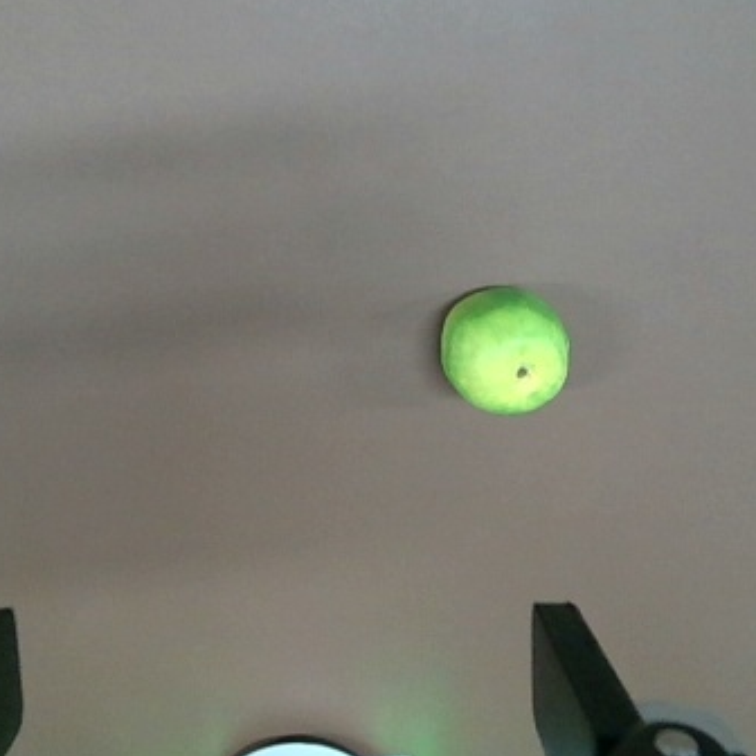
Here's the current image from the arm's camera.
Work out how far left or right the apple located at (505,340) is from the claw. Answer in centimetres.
11.8 centimetres to the right.
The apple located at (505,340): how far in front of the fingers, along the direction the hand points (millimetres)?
Still 365 millimetres.
